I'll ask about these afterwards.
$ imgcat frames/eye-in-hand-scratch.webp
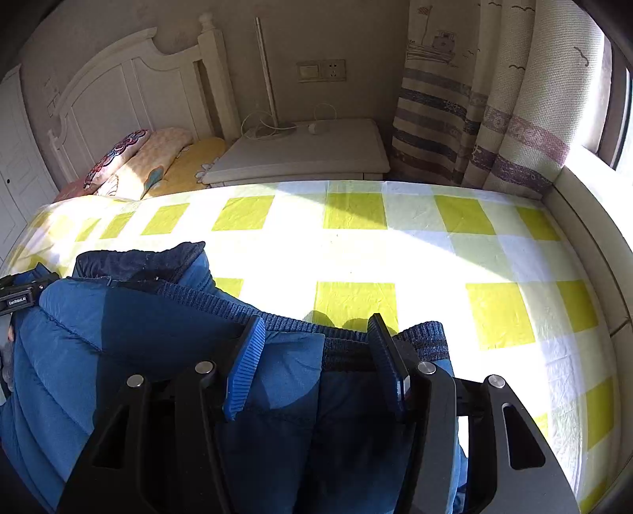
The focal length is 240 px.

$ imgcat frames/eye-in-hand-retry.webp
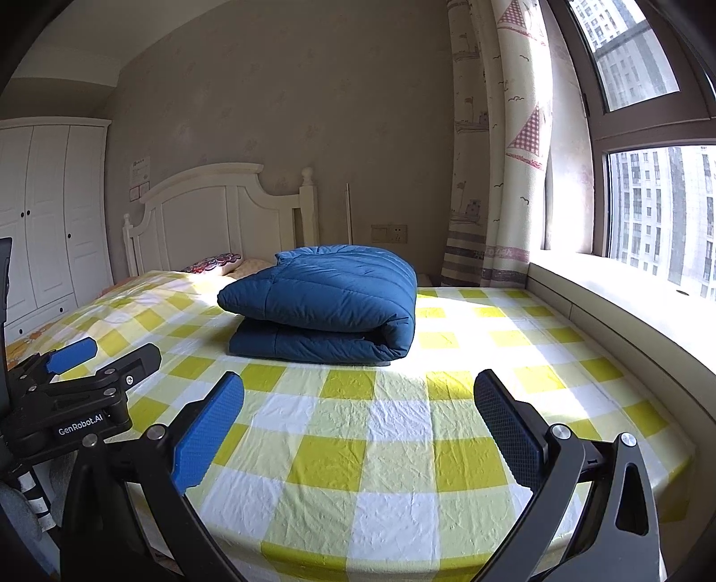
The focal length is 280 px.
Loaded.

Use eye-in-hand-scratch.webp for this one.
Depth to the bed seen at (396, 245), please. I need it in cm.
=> about 19.3 centimetres
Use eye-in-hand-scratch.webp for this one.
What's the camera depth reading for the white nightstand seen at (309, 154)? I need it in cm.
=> about 61.8 centimetres
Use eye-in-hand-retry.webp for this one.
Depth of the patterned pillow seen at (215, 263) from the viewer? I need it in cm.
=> about 113.6 centimetres
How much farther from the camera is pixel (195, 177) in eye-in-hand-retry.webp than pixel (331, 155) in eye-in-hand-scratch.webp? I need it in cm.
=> 73.6 centimetres
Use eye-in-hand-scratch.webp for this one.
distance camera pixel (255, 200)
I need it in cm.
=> about 24.8 centimetres
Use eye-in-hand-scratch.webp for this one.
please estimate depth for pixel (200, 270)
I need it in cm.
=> about 15.9 centimetres
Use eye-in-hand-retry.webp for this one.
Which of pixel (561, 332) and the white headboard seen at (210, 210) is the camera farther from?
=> the white headboard seen at (210, 210)
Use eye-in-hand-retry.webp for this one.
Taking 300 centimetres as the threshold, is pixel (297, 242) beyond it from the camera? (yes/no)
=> no
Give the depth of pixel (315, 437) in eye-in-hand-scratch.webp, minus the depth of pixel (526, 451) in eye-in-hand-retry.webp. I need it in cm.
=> 3.5 centimetres
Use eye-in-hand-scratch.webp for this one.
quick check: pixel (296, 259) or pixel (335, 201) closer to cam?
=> pixel (296, 259)
